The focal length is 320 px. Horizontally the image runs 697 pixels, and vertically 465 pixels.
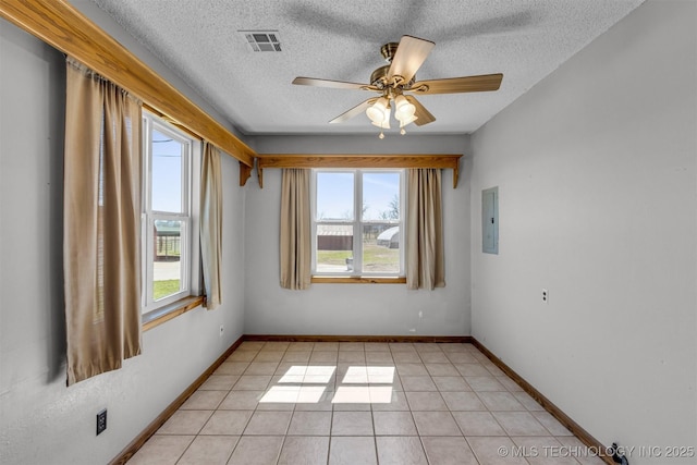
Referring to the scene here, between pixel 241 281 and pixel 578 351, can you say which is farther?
pixel 241 281

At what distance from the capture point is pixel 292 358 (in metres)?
3.57

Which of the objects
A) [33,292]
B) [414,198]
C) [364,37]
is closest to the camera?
[33,292]

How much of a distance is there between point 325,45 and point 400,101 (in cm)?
65

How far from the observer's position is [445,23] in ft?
6.14

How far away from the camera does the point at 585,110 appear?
217 centimetres

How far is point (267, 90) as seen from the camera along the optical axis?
2.80 m

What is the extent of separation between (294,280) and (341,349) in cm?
101

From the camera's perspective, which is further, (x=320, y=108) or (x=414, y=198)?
(x=414, y=198)

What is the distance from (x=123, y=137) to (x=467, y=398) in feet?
10.4

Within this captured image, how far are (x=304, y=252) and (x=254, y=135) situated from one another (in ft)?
5.38

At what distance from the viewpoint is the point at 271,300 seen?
13.6ft

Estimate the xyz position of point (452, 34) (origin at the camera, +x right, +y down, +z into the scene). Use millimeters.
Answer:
(640, -1220, 1979)

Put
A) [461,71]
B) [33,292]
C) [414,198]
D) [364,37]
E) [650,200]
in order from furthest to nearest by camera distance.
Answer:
[414,198] → [461,71] → [364,37] → [650,200] → [33,292]

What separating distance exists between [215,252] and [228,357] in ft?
4.34

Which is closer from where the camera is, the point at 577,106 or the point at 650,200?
the point at 650,200

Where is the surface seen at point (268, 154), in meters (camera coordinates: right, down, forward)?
(-1.02, -1.00, 4.12)

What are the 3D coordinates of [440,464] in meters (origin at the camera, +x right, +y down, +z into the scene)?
(0.57, 1.43, 1.98)

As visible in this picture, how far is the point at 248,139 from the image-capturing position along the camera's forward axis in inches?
164

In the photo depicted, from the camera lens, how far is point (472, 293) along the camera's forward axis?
13.5ft

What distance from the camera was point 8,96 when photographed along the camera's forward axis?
130cm

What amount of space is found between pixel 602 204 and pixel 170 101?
293cm

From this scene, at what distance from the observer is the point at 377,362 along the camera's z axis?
138 inches
